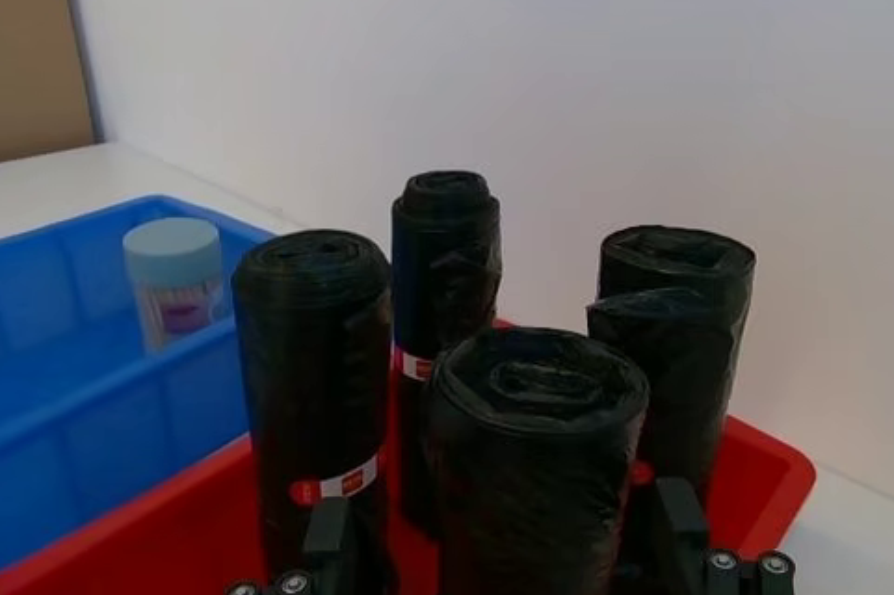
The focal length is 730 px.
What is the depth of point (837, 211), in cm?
33.6
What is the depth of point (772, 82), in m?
0.337
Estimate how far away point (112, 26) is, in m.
0.698
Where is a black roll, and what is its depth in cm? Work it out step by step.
Pixel: (534, 478)
Endpoints: (434, 500), (624, 513)
Apparent size = sqrt((624 - 434)^2 + (513 - 500)^2) = 190 px
True size: about 4.4 cm
Depth = focal length * true size / apparent size = 730 * 4.4 / 190 = 16.9 cm
